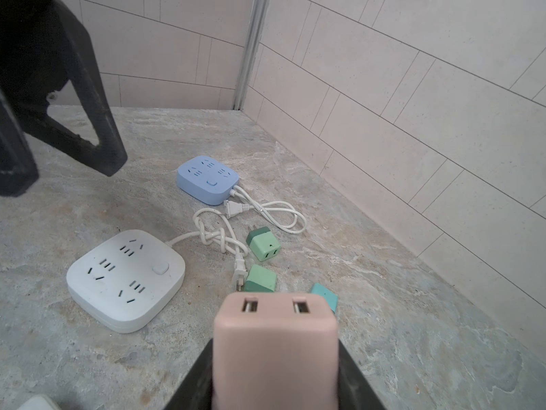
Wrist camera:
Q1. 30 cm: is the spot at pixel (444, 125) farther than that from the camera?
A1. Yes.

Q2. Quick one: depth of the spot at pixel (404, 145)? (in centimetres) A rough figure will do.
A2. 56

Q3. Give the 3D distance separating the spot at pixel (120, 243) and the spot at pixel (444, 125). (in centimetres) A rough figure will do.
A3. 63

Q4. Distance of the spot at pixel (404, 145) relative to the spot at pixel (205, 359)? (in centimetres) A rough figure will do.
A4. 62

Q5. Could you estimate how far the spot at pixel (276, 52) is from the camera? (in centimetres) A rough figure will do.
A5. 73

